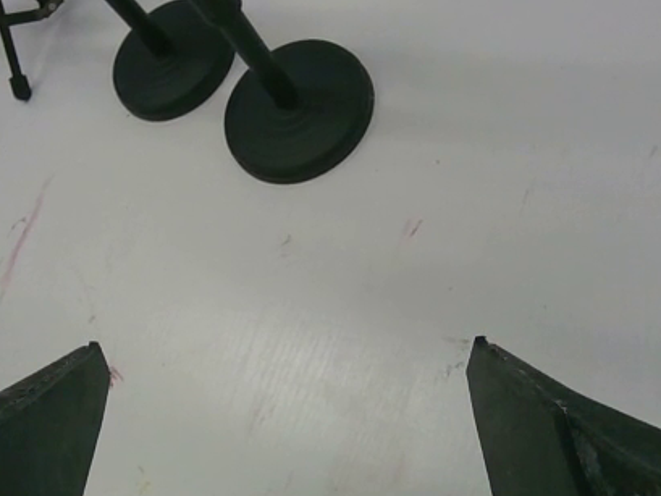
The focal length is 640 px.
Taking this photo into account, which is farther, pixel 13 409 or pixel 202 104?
pixel 202 104

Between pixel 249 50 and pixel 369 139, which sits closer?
pixel 249 50

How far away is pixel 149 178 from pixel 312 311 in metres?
0.182

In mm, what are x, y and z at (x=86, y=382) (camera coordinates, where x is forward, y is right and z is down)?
(132, -52, 29)

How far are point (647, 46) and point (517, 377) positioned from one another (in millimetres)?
337

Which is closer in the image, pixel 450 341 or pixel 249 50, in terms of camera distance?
pixel 450 341

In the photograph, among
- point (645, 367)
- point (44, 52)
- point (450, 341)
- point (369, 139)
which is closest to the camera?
point (645, 367)

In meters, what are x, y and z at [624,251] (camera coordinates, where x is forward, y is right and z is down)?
(0.342, 0.157, 0.002)

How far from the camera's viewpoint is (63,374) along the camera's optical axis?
121 mm

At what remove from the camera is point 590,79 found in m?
0.386

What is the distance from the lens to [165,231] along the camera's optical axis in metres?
0.459

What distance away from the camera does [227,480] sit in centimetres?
37.1

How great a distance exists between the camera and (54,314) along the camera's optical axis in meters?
0.468

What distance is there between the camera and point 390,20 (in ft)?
1.502

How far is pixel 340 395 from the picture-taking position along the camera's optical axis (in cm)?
36.7

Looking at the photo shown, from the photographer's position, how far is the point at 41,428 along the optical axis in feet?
0.357

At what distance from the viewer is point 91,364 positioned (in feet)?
0.447

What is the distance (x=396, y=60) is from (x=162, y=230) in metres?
0.205

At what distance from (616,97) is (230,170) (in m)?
0.255

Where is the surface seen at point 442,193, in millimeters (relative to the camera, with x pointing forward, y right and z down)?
(393, 68, -33)

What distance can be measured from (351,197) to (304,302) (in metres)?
0.075

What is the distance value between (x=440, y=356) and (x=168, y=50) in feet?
1.058

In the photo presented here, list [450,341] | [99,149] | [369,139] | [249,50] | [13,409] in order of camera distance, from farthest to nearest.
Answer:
[99,149]
[369,139]
[249,50]
[450,341]
[13,409]
